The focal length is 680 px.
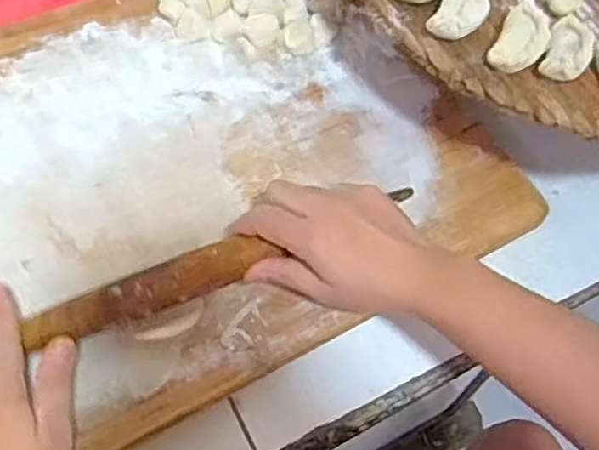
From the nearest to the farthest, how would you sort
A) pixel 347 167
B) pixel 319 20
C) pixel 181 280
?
1. pixel 181 280
2. pixel 347 167
3. pixel 319 20

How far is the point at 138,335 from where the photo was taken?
43.5cm

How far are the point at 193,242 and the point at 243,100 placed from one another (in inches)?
5.34

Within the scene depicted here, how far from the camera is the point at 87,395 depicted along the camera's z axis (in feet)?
1.386

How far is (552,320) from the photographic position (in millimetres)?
380

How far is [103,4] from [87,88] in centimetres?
10.0

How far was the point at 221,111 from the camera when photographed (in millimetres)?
543

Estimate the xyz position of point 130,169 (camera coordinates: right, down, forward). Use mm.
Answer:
(-125, -41, 505)

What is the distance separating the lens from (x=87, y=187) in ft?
1.626

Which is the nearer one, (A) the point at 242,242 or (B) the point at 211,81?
(A) the point at 242,242

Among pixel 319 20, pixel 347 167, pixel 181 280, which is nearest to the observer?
pixel 181 280

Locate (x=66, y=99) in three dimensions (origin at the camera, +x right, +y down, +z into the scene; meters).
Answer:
(-0.183, -0.100, 0.537)

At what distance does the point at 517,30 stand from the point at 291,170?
0.617 ft

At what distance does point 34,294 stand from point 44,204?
6.9 cm

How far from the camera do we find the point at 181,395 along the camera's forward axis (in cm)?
42.6

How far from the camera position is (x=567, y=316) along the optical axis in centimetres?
38.1

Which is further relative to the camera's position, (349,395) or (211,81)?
(211,81)

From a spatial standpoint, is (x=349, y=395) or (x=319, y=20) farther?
(x=319, y=20)

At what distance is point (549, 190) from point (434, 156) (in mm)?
106

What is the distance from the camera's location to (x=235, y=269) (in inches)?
17.12

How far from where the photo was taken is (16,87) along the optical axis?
0.540m

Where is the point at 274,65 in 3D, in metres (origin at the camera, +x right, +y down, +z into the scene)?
(-0.021, -0.134, 0.572)

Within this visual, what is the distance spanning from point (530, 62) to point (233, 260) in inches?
9.20
